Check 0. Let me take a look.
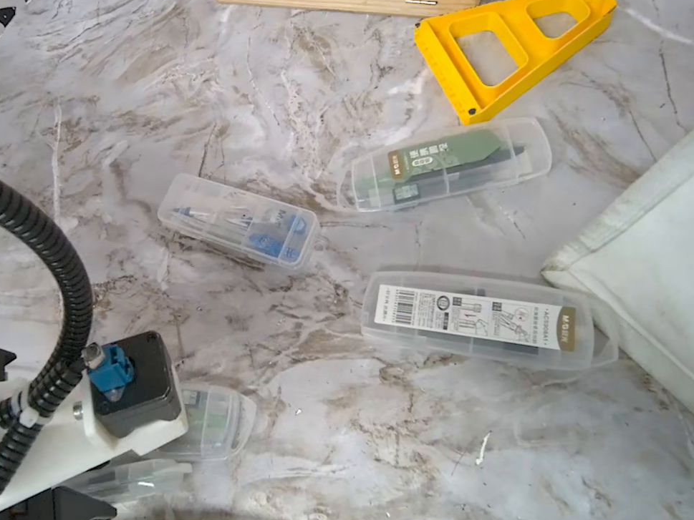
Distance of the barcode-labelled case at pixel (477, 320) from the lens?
293 millimeters

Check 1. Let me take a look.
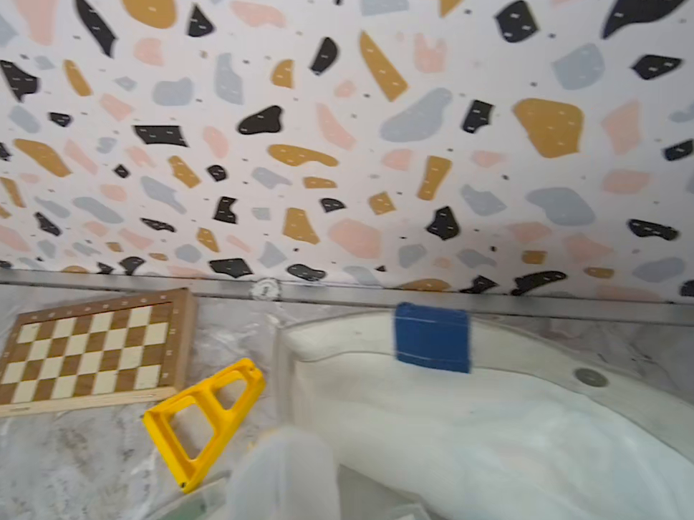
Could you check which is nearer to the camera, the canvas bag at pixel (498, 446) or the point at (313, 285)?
the canvas bag at pixel (498, 446)

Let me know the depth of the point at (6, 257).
659 millimeters

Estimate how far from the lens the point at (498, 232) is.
485 millimeters

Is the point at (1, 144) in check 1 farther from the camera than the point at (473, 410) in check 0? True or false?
true

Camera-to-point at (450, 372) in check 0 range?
302 millimeters

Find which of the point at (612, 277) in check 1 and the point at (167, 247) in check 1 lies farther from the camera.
the point at (167, 247) in check 1

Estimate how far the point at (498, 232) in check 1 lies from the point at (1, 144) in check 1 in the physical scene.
532 millimeters

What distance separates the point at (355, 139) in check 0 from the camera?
377 millimeters

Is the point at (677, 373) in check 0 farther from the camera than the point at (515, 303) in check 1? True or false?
false

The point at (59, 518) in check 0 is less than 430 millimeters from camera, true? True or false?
true

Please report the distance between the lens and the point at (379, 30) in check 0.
414 millimeters

